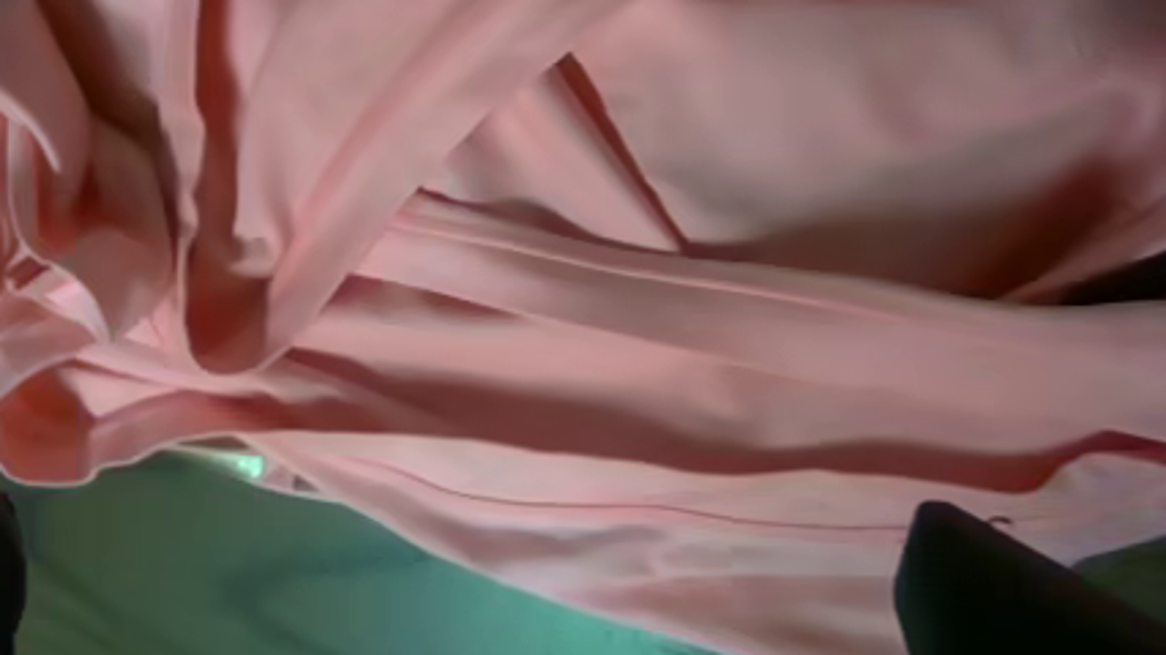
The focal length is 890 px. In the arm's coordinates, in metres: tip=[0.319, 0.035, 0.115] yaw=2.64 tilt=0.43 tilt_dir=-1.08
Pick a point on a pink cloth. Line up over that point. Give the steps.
Pink cloth: at (533, 165)
Where the gripper would land: (642, 313)
Error right in the picture ≈ -0.027 m
Error up in the picture ≈ 0.030 m
Picture right, in the arm's axes = (cos(yaw), sin(yaw)) = (cos(2.64), sin(2.64)) = (-0.877, 0.481)
Picture up, in the arm's axes = (-sin(yaw), cos(yaw)) = (-0.481, -0.877)
Move = error right × picture right + error up × picture up = -0.027 × (-0.877, 0.481) + 0.030 × (-0.481, -0.877) = (0.009, -0.039) m
Goal = tip + move = (0.319, 0.035) + (0.009, -0.039) = (0.328, -0.004) m
Distance to move = √(0.009² + (-0.039)²) = 0.040 m
Lined up before moving (within 0.02 m)? 0.040 ≥ 0.02, so no
